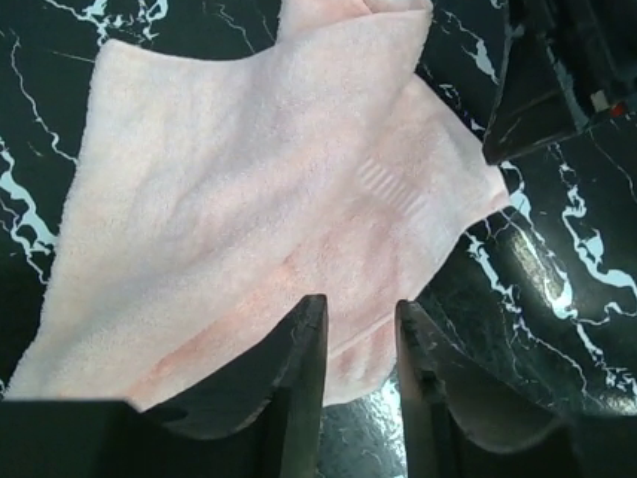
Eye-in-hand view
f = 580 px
1. Is it more than 600 millimeters from the camera to the point at 366,368? Return a boolean.
False
2. Is the point at 369,195 more remote from the camera than the point at 283,378? Return a boolean.
True
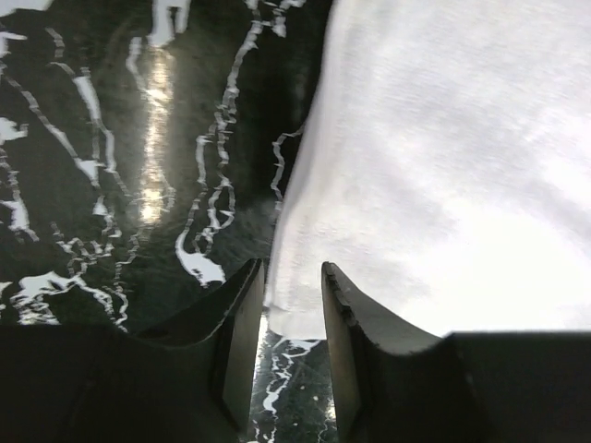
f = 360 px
3. Is it more than 300 millimeters from the camera to the point at 268,246? Return a boolean.
False
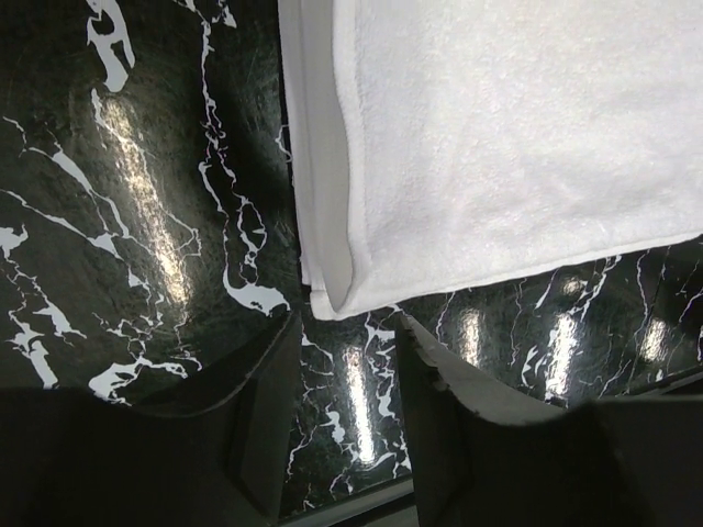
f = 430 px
4. Is it more than 400 millimeters from the camera to the point at 178,174? Return a boolean.
False
